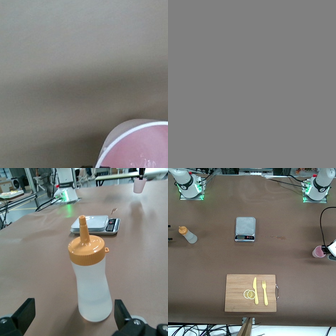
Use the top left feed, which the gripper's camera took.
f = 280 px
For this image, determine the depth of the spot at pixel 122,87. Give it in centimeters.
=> 25.4 centimeters from the camera.
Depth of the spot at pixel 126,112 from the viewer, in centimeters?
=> Somewhere near 25.9 centimeters.
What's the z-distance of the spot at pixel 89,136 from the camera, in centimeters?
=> 26.4 centimeters, roughly.
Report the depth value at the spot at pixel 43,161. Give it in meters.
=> The camera is 0.270 meters from the spot at pixel 43,161.
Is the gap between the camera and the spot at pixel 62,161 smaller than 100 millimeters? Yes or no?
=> No
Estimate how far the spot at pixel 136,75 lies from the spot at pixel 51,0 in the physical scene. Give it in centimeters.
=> Estimated: 10.0 centimeters.
